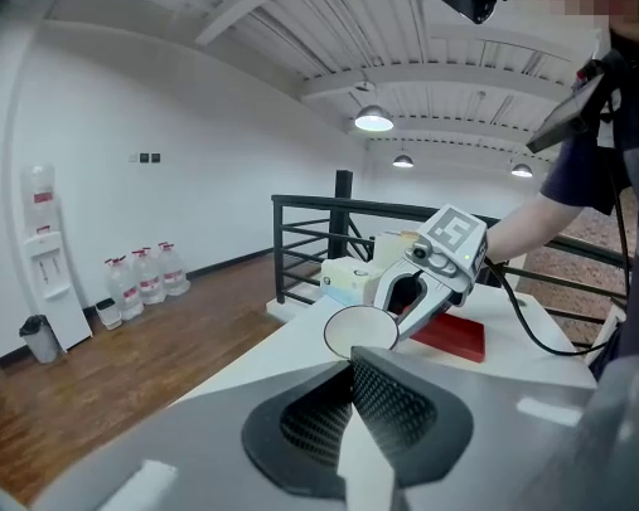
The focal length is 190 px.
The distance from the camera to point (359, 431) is 0.174 m.
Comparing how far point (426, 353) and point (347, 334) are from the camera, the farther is point (426, 353).
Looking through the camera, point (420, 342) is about 0.306 m away.
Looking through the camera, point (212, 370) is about 1.088 m away.
